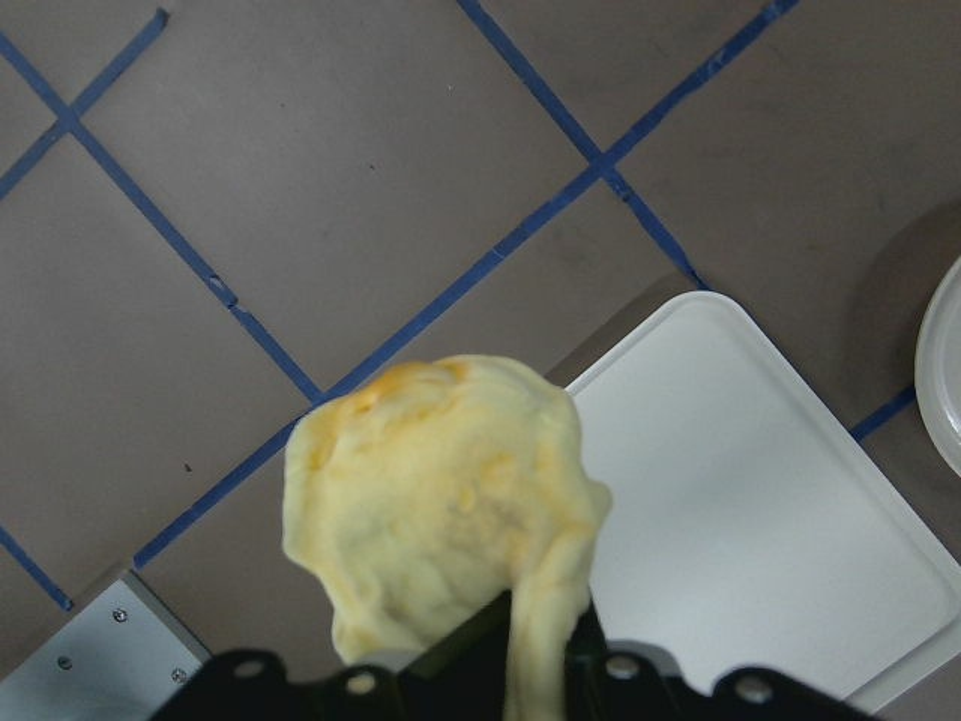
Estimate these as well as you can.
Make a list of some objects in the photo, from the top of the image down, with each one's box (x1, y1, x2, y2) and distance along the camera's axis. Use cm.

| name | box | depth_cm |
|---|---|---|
| white cutting board | [569, 291, 961, 712] | 45.9 |
| metal plate with screws | [0, 574, 209, 721] | 49.4 |

